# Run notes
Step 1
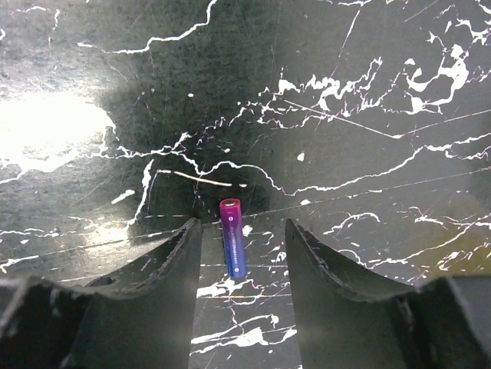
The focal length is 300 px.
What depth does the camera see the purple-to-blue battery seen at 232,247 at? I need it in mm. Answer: approximately 153 mm
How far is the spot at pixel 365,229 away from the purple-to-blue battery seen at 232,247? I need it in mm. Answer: approximately 90 mm
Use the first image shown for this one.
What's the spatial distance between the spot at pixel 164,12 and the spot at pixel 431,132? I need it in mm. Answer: approximately 158 mm
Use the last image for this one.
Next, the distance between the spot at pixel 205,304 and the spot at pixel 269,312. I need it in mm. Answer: approximately 44 mm
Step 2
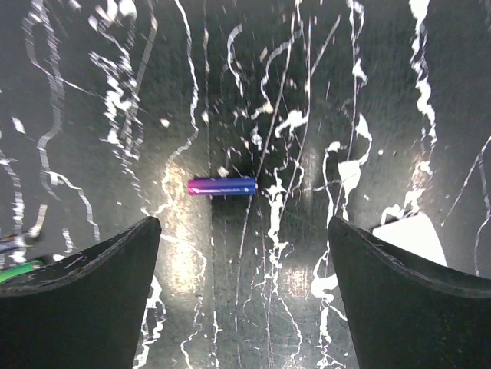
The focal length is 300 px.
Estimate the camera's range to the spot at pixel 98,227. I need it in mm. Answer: approximately 209 mm
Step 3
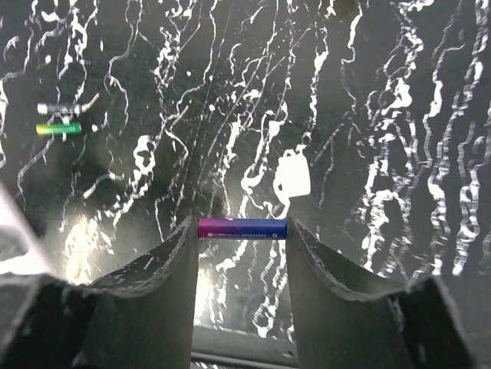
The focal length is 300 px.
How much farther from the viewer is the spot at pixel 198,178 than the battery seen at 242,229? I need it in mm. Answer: approximately 214 mm
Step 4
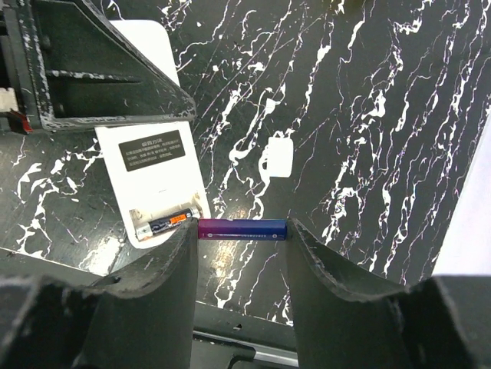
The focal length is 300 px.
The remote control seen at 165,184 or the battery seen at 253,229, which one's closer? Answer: the battery
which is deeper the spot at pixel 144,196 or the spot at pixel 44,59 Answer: the spot at pixel 144,196
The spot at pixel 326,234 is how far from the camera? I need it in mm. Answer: approximately 433 mm
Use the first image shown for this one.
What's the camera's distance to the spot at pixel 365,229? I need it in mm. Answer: approximately 190 mm
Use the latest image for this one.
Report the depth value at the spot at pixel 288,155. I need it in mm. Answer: approximately 387 mm
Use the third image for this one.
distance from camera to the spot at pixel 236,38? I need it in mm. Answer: approximately 370 mm
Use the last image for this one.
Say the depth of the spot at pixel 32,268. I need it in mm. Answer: approximately 288 mm
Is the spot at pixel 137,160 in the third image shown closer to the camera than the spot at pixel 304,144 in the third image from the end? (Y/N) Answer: N
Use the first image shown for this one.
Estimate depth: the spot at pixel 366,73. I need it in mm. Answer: approximately 150 mm
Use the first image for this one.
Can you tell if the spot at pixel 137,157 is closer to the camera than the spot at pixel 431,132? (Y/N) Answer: Y
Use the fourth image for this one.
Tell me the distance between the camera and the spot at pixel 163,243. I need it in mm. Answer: approximately 109 mm
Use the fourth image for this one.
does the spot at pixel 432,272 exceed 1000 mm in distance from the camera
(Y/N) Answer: N
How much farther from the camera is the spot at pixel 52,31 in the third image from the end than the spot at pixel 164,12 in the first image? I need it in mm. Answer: 75 mm
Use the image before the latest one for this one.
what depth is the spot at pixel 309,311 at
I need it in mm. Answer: approximately 93 mm
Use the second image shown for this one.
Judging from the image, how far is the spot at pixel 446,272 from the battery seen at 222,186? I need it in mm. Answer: approximately 130 mm
